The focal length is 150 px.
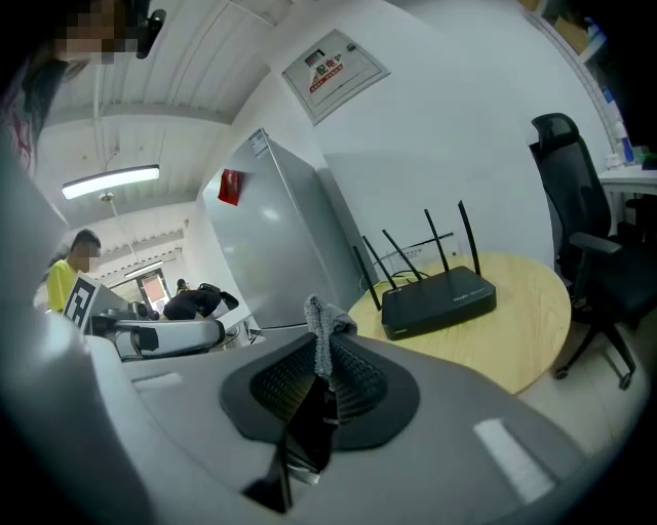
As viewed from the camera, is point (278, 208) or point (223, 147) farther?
point (223, 147)

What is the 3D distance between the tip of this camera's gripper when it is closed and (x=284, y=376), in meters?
0.042

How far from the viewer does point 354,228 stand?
0.920 m

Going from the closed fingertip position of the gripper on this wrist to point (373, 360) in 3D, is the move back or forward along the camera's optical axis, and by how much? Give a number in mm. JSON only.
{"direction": "back", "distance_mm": 42}

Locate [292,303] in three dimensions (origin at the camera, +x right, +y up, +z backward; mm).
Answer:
(-143, -186, -614)

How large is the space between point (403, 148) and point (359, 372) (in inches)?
28.70

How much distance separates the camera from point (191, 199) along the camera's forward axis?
2.004 m

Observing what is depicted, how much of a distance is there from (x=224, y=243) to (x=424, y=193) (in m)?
0.917

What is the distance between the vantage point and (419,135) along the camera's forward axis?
0.459m

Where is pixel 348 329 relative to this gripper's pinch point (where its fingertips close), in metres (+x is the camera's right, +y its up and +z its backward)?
(0.023, 0.000, 0.000)

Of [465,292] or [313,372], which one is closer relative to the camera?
[313,372]

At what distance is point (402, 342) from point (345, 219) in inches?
30.87

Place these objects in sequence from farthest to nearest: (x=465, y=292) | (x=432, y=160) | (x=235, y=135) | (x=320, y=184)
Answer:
(x=235, y=135) > (x=320, y=184) > (x=432, y=160) > (x=465, y=292)

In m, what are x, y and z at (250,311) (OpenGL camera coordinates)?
(-0.392, -0.276, -0.730)

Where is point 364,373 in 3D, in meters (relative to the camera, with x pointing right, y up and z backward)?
(0.019, -0.057, -0.065)

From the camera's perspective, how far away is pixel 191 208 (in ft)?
6.485

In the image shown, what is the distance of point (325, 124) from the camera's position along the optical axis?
2.035 feet

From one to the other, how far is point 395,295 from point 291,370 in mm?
369

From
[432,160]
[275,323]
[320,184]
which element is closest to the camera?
[432,160]

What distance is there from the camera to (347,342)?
0.280ft

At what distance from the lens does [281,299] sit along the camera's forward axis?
630 millimetres

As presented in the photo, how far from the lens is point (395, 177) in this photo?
1.865 feet

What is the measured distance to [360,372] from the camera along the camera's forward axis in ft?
0.221

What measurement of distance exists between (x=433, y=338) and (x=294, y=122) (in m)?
1.353

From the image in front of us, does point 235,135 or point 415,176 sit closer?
point 415,176

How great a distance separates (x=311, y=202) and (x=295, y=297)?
414 mm

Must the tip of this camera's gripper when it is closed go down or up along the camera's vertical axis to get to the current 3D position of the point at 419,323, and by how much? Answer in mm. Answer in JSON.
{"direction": "down", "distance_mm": 71}
